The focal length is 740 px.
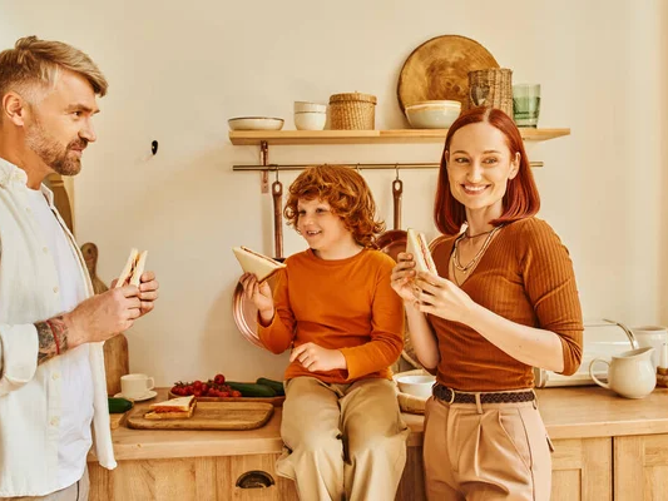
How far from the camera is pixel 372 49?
2579mm

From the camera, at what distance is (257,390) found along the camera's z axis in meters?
2.33

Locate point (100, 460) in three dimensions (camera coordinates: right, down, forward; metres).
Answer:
(-0.58, 0.53, 1.84)

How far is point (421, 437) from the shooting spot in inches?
79.9

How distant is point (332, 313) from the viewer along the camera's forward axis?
2.05 m

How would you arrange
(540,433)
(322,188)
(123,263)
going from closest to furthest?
1. (540,433)
2. (322,188)
3. (123,263)

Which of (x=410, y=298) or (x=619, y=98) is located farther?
(x=619, y=98)

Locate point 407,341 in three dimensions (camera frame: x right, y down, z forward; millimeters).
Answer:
(256, 314, 2541)

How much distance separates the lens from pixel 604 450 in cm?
209

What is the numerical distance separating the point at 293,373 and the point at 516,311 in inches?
28.0

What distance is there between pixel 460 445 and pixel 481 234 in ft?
1.62

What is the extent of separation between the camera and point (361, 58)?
2.58 m

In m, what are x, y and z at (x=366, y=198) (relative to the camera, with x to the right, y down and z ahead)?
(0.09, -0.15, 2.09)

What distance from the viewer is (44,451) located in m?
1.58

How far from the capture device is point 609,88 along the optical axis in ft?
8.70

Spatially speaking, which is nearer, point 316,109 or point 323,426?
point 323,426

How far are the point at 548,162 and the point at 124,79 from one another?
59.8 inches

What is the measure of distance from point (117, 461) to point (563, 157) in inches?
71.4

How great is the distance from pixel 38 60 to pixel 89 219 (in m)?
0.98

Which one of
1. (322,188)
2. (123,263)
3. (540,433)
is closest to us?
(540,433)

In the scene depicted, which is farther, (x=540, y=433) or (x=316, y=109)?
(x=316, y=109)

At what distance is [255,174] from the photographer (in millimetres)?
2576

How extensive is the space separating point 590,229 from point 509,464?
1339 millimetres
